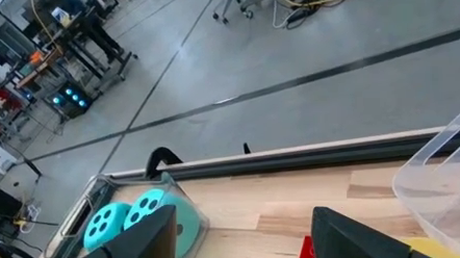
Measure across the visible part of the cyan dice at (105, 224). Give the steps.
Actual span ≈ 9.1 cm
Opposite edges: (86, 247), (124, 204)
Apparent span = sqrt((124 - 86)^2 + (247 - 204)^2) = 57 px
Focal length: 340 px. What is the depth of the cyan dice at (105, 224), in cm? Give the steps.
Distance = focal length * actual span / apparent span = 340 * 9.1 / 57 = 54.3 cm
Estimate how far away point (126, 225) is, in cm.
50.4
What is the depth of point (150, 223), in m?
0.089
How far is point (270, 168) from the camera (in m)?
0.508
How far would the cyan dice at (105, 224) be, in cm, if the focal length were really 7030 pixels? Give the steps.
Distance = focal length * actual span / apparent span = 7030 * 9.1 / 57 = 1122.3 cm
